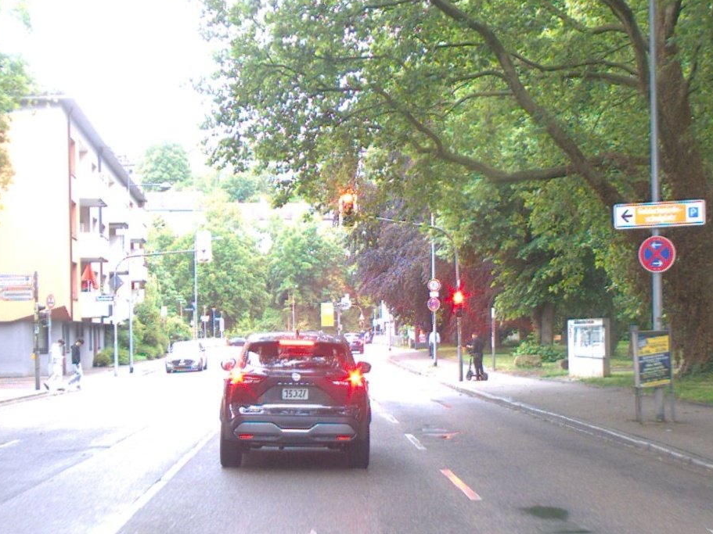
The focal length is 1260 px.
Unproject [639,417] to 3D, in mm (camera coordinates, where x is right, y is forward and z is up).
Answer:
(4952, 22087, -2502)

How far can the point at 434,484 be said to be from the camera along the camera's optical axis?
44.3ft

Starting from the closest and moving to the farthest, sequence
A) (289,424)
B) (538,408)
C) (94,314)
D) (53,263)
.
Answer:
(289,424) < (538,408) < (53,263) < (94,314)

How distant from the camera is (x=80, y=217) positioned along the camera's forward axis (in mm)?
61303

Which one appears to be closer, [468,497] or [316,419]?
[468,497]

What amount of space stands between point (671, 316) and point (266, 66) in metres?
12.0

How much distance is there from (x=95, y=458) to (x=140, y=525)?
645 centimetres

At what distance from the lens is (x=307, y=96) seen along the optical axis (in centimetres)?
3312

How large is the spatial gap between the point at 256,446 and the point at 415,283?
59573 mm

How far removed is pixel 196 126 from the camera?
105 ft

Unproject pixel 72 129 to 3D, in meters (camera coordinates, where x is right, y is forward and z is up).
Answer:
(-13.37, 59.70, 6.17)

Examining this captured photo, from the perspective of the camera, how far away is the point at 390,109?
114ft

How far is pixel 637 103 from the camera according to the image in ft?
119

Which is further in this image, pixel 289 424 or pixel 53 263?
pixel 53 263

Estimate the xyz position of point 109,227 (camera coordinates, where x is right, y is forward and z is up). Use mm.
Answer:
(-14552, 74436, 2204)

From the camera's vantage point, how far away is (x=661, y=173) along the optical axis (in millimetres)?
33602

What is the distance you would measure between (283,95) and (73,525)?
21947 millimetres

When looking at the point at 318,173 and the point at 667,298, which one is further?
the point at 318,173

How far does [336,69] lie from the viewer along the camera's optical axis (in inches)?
1429

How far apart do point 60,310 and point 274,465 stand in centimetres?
4278

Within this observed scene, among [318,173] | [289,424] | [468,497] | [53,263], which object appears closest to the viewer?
[468,497]

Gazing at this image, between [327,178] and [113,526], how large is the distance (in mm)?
28649

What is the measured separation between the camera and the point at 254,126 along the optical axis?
38600 mm
